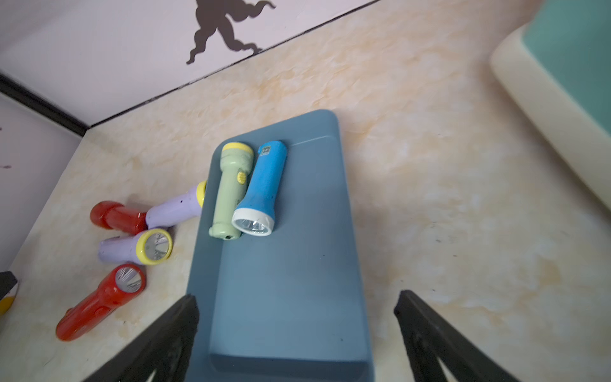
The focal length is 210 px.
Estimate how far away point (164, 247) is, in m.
0.32
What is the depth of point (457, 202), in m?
0.21
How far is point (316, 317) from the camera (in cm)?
21.2
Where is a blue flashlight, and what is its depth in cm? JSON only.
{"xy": [253, 219], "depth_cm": 23.8}
